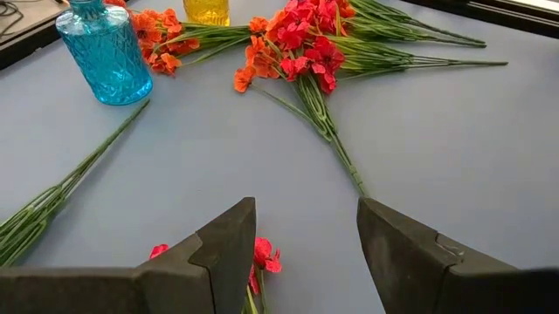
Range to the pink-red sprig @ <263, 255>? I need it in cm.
approximately 20.2 cm
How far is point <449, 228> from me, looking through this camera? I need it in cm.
approximately 24.9 cm
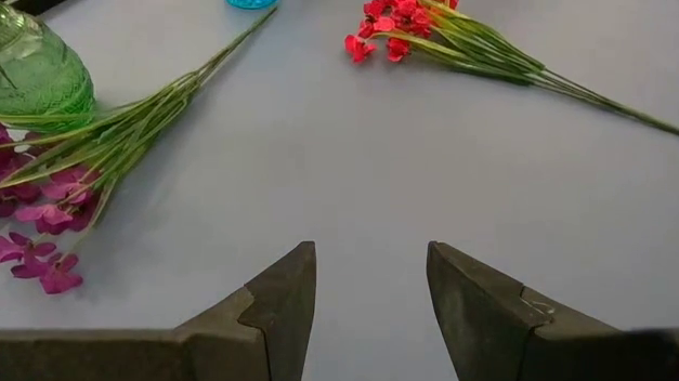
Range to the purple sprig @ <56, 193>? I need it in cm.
approximately 23.3 cm
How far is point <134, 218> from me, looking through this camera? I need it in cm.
approximately 25.9 cm
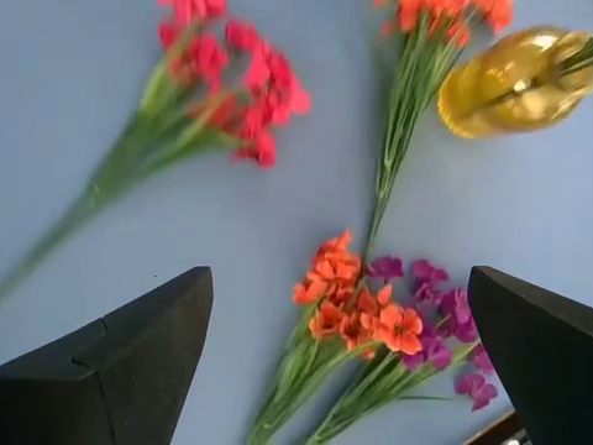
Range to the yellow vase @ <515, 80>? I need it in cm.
approximately 24.0 cm
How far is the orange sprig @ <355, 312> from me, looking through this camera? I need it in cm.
approximately 31.8 cm
